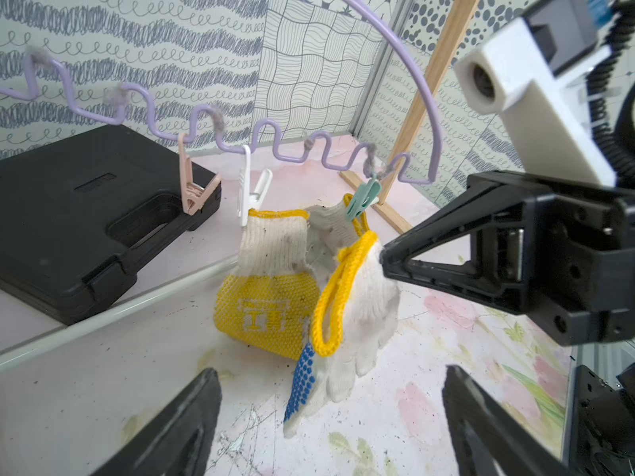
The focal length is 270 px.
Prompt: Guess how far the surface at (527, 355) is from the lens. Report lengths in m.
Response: 0.440 metres

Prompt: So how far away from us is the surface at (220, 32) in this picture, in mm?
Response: 447 millimetres

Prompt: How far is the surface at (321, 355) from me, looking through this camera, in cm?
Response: 14.0 centimetres

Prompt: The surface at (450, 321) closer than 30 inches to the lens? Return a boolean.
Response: true

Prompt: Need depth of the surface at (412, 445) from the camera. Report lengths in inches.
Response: 11.9 inches

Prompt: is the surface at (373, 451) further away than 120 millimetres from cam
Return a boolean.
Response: true

